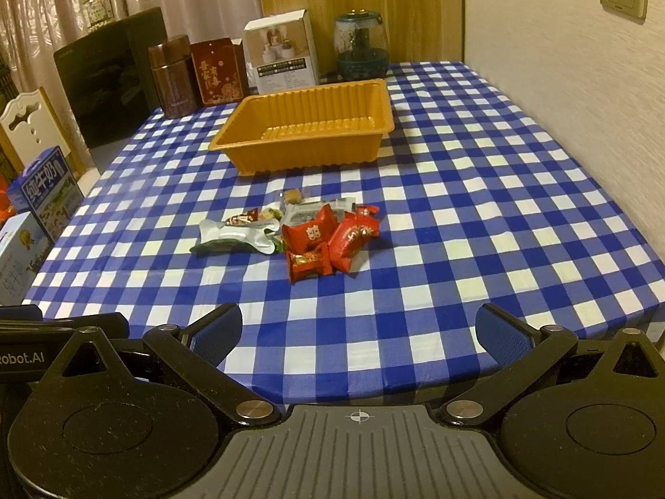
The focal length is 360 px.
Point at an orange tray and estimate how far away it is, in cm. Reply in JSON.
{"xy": [342, 135], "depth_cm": 47.7}
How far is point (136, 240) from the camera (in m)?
0.44
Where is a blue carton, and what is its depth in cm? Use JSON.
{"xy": [63, 198], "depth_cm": 84.0}
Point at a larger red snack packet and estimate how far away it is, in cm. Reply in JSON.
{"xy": [355, 228], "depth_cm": 37.0}
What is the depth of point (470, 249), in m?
0.38
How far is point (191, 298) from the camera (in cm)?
35.8
